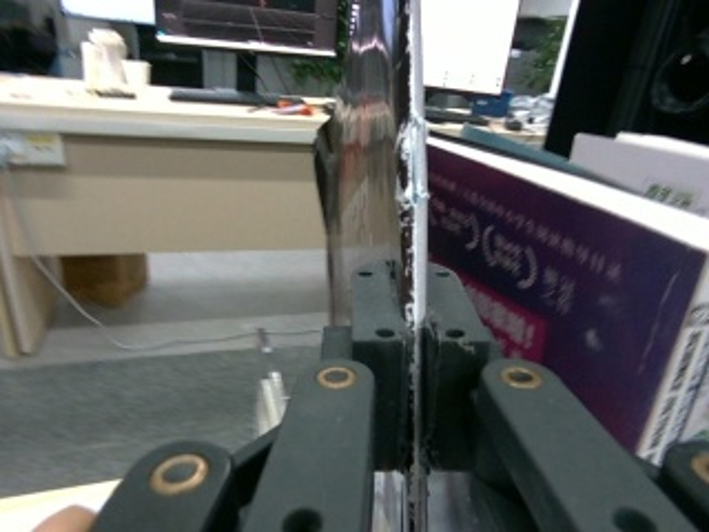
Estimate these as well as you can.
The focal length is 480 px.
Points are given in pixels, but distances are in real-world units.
Prompt: What distance is there between the spot at pixel column 466, row 282 and the spot at pixel column 56, row 466? A rough figure will do.
Response: They're about 1261 mm apart.

Prompt: Which has more distance from the camera: the spot at pixel column 202, row 420 or the spot at pixel column 56, row 466?
Response: It's the spot at pixel column 202, row 420.

Prompt: Can you see whether the spot at pixel column 466, row 282 or the spot at pixel column 76, row 129 is farther from the camera?
Response: The spot at pixel column 76, row 129 sits farther back.

Prompt: For my depth test, please say which of the spot at pixel column 173, row 72 and the spot at pixel column 668, row 353 is the farther object.
Response: I'd go with the spot at pixel column 173, row 72.

